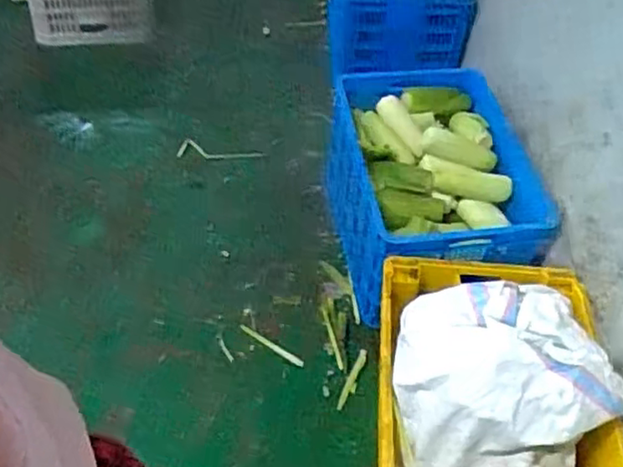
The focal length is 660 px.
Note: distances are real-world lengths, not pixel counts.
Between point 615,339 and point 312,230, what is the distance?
32.75 inches

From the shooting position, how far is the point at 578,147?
4.827ft

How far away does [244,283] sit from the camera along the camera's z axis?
5.593 feet

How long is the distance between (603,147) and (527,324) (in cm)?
48.7

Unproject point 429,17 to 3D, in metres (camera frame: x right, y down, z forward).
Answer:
(0.384, -0.704, 2.161)

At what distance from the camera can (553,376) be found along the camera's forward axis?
111.1 cm

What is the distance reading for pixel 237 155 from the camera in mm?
2015

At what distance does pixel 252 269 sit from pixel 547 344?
0.818 m

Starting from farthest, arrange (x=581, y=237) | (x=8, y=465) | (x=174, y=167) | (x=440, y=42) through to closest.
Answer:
(x=440, y=42) → (x=174, y=167) → (x=581, y=237) → (x=8, y=465)

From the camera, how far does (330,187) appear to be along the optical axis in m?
1.822

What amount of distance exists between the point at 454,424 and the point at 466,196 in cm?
71.7

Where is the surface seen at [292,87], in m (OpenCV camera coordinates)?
(-0.059, -0.457, 2.069)

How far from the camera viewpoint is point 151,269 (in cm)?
180.7

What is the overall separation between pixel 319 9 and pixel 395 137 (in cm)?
95.7

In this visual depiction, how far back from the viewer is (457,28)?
2.273 meters

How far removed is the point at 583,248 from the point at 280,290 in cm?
72.3

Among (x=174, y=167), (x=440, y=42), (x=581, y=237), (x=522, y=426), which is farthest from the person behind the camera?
(x=440, y=42)

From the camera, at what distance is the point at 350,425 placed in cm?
146.1

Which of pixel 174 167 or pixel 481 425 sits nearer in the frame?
pixel 481 425

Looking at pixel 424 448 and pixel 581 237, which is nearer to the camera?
pixel 424 448

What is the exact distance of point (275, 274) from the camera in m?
1.717

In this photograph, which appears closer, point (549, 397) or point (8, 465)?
point (8, 465)

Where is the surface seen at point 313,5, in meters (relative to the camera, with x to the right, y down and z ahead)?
(0.008, -0.850, 2.466)
